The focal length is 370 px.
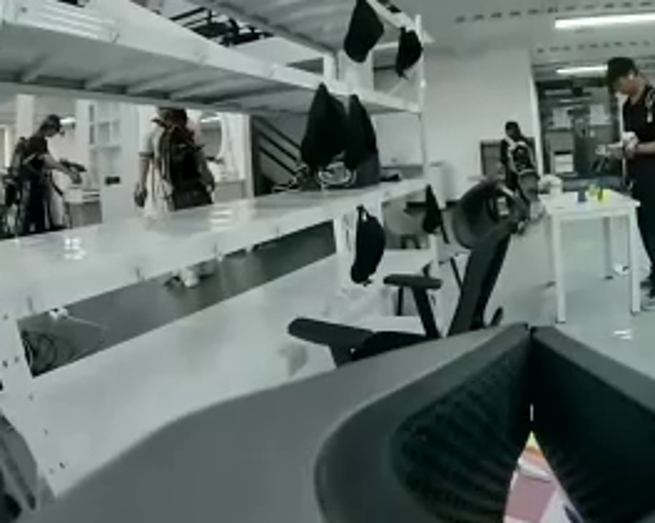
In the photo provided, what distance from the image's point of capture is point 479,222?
0.987 meters

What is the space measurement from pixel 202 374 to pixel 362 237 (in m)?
0.675

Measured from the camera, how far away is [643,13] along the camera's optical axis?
7.020 ft

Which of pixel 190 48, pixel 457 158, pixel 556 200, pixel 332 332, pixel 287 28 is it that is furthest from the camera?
pixel 457 158

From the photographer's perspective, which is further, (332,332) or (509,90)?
(509,90)

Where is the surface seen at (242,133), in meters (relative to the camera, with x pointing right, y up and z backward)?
(-0.925, 1.254, -4.015)

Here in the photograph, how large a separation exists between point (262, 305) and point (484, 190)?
1.000m

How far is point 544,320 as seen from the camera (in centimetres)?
222.9

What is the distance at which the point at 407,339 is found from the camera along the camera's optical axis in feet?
5.031

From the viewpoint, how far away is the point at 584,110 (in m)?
3.418

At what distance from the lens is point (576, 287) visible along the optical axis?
247.4cm

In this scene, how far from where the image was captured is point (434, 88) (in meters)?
4.475

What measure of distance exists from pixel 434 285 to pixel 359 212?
40.0 centimetres

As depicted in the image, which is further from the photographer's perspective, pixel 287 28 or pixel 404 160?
pixel 404 160

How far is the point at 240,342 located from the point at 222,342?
5.7 centimetres

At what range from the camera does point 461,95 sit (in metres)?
4.276

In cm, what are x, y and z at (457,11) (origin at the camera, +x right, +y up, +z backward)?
(124.0, 280.1, -347.0)

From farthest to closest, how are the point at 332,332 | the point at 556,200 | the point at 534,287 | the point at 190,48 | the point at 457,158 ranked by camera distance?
the point at 457,158 > the point at 534,287 > the point at 556,200 > the point at 332,332 > the point at 190,48

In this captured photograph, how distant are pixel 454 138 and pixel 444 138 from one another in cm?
14.0

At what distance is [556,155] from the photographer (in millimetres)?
3786

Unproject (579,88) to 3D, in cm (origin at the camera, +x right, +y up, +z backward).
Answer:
(283.0, 198.2, -337.9)

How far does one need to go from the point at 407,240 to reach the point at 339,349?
71.07 inches
